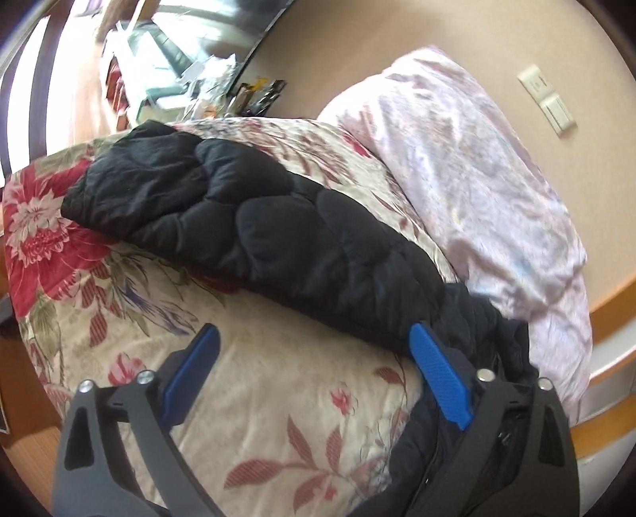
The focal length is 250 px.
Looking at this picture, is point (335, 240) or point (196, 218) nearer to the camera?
point (196, 218)

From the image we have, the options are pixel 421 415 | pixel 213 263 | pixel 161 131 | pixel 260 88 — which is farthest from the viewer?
pixel 260 88

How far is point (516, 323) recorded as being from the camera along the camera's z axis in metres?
0.317

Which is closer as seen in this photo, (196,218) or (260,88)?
(196,218)

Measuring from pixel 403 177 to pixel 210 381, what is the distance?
41.7 cm

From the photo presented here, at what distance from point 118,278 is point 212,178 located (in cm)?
8.5

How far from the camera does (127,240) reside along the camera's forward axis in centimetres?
9.5

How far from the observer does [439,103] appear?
1.203ft

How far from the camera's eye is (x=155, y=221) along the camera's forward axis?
0.102m

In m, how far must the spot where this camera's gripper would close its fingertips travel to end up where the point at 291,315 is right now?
0.038

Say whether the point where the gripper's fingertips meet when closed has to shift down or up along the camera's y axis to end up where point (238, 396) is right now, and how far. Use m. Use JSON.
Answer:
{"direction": "down", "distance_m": 0.041}

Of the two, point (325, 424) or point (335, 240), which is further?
point (335, 240)

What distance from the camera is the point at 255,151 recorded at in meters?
0.178

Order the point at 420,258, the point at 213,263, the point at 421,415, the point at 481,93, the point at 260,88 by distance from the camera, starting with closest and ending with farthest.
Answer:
the point at 213,263
the point at 421,415
the point at 420,258
the point at 481,93
the point at 260,88

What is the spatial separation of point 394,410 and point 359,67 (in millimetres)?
751

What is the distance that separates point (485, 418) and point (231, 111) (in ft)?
2.771

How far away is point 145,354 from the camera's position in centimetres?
9.6

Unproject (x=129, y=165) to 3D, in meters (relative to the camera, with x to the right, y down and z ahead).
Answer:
(-0.108, -0.055, 0.102)

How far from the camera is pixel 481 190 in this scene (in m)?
0.375

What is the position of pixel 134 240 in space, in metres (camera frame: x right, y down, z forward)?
(-0.090, -0.010, 0.096)

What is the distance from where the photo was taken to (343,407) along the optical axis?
15.4 cm

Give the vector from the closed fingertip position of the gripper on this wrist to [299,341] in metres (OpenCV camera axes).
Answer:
(-0.011, 0.020, 0.029)

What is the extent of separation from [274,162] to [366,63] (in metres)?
0.585

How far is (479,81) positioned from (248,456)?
29.66 inches

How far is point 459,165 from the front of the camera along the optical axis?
376mm

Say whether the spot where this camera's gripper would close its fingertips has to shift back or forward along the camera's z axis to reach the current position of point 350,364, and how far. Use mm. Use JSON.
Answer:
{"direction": "forward", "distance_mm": 46}

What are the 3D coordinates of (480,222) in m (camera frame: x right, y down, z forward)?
(0.307, -0.072, 0.378)
